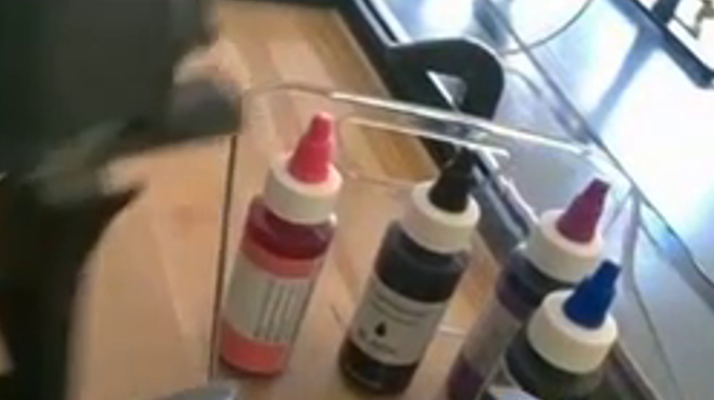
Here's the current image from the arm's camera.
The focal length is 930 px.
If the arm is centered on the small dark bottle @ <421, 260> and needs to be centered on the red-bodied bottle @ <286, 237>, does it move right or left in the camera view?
left

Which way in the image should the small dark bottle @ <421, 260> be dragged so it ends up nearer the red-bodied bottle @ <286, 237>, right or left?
left

